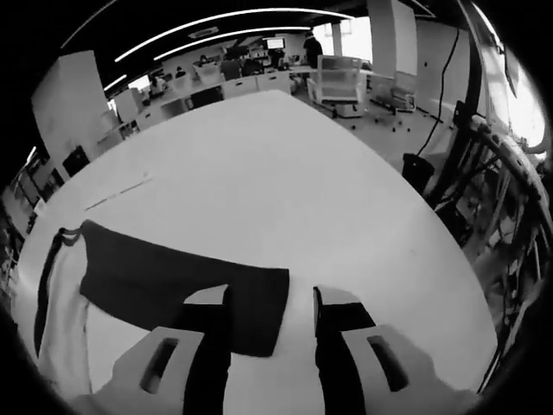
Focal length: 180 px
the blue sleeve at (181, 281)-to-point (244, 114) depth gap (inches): 14.0
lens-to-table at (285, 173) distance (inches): 10.9
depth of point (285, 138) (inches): 14.2
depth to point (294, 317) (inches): 5.4
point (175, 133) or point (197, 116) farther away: point (197, 116)
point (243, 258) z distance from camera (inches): 7.3
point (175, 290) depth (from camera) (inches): 6.4
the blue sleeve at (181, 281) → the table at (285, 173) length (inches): 8.2
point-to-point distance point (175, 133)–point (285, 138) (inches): 16.3
